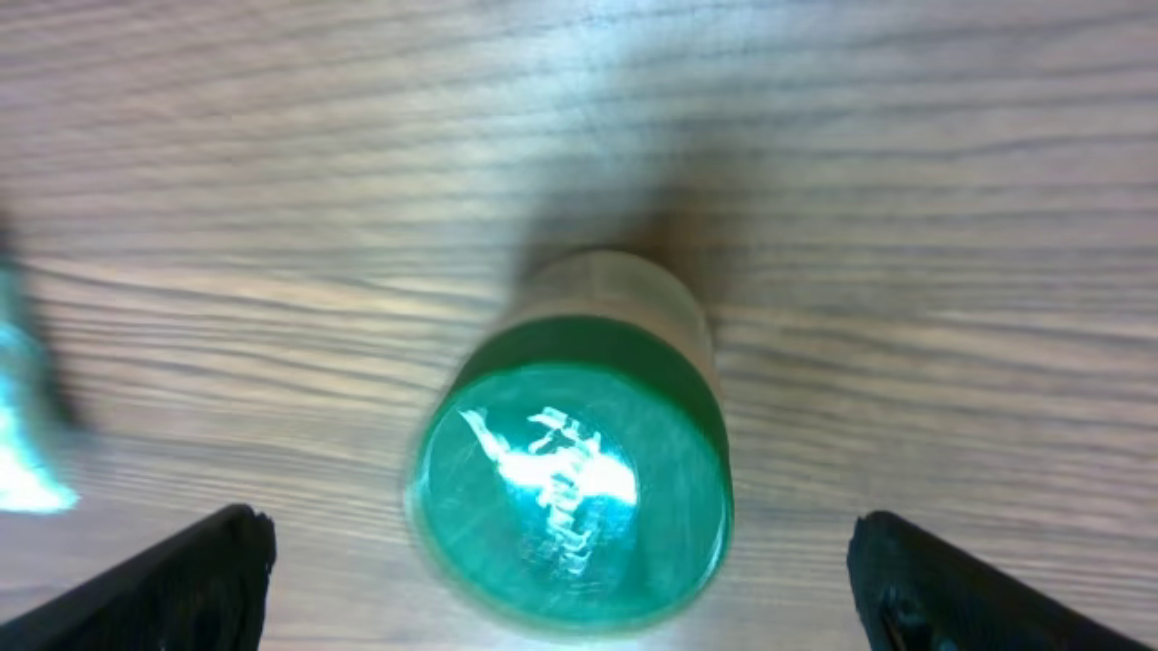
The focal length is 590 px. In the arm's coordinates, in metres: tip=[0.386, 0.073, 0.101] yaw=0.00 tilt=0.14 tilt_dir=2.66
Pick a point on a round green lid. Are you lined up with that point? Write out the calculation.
Round green lid: pixel (572, 487)
Spot straight below the gripper: (584, 477)
Error right in the picture ≈ -0.002 m
Error up in the picture ≈ -0.002 m
Picture right, in the arm's axes = (cos(yaw), sin(yaw)) = (cos(0.00), sin(0.00)) = (1.000, 0.000)
Picture up, in the arm's axes = (-sin(yaw), cos(yaw)) = (0.000, 1.000)
Move = error right × picture right + error up × picture up = -0.002 × (1.000, 0.000) + (-0.002) × (0.000, 1.000) = (-0.002, -0.002) m
Goal = tip + move = (0.386, 0.073) + (-0.002, -0.002) = (0.384, 0.071) m
Length of the move = √((-0.002)² + (-0.002)²) = 0.003 m
Lined up (within 0.02 m)? 0.003 < 0.02, so yes
